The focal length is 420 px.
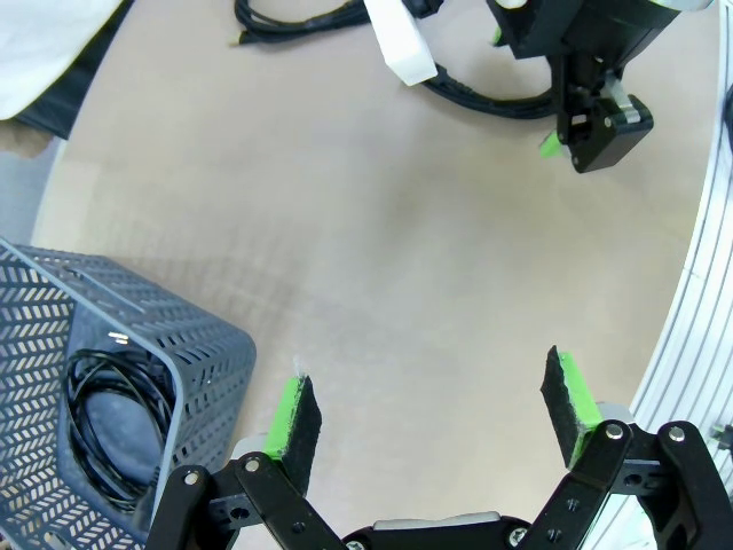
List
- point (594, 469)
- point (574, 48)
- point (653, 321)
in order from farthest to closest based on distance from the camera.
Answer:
point (653, 321)
point (574, 48)
point (594, 469)

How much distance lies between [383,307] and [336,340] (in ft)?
0.144

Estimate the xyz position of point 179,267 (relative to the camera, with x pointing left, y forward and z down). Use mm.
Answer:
(160, 328, -12)

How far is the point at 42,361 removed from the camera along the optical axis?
0.312 metres

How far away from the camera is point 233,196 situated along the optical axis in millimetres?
321

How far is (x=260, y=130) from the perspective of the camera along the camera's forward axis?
317mm

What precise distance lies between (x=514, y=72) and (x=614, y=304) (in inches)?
7.85

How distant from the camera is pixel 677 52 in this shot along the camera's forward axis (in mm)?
267

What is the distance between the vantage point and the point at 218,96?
32.2 centimetres

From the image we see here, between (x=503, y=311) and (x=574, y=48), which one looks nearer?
(x=574, y=48)

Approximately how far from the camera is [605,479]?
71 mm

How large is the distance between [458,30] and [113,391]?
0.441 meters

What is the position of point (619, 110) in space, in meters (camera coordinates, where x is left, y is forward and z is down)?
(-0.120, 0.162, -0.082)

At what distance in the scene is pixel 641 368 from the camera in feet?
0.923

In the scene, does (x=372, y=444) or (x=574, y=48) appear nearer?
(x=574, y=48)

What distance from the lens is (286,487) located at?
82 mm

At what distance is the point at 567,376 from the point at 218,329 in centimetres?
24.9

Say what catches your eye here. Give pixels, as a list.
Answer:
- coiled cable (73, 413)
